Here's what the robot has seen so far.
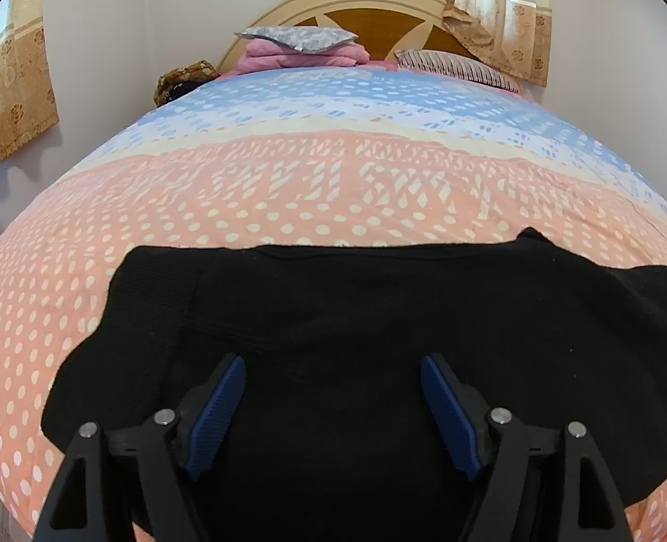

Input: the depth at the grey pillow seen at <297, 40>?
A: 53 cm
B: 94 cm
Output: B
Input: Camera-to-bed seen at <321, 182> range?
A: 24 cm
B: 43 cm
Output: A
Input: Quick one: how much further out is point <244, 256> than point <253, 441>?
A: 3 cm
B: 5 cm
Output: B
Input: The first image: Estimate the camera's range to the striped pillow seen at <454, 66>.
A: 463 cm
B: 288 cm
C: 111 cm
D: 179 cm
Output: C
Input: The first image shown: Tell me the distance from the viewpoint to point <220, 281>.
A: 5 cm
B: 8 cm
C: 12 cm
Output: C
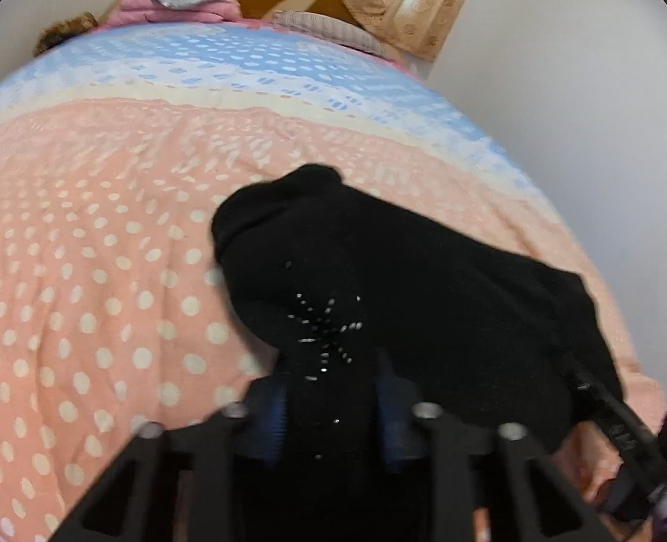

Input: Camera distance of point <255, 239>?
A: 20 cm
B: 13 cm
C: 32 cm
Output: B
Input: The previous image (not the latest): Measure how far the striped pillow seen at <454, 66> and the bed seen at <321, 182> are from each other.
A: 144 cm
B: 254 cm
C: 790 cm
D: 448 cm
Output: A
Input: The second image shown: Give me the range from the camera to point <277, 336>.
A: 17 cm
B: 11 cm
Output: B
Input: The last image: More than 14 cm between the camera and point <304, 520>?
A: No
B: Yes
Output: A
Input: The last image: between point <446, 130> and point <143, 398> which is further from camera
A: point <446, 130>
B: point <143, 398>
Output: A
